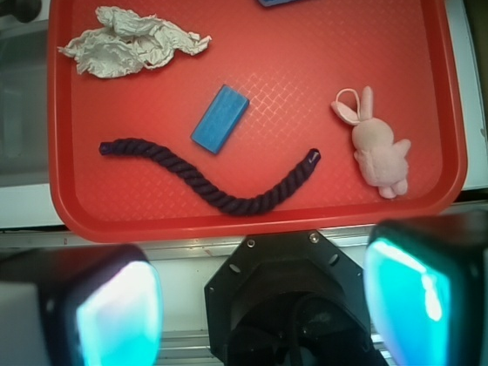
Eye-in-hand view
Does the pink bunny need to move down or up in the image so that it reaches the crumpled white cloth near x=132, y=40?
[A] down
[B] up
B
In the frame, is the red tray near x=260, y=170 to the right or to the left of the crumpled white cloth near x=132, y=40?
[A] right
[B] left
A
As the image shows it, is the pink bunny left or right of the red tray near x=260, y=170?
[A] left
[B] right
B
vertically in the picture, does the crumpled white cloth near x=132, y=40 go down or up to reach the red tray near x=260, y=170?
[A] up
[B] down
B
Where is the blue block near x=220, y=118 relative to the crumpled white cloth near x=132, y=40 in the image, left or right?
[A] right
[B] left
A
Relative to the photo, should the blue block near x=220, y=118 be pushed down or up so it arrives at the crumpled white cloth near x=132, y=40?
[A] up
[B] down
A
Is the blue block near x=220, y=118 skinnier than 0.044 m?
[A] Yes
[B] No
A
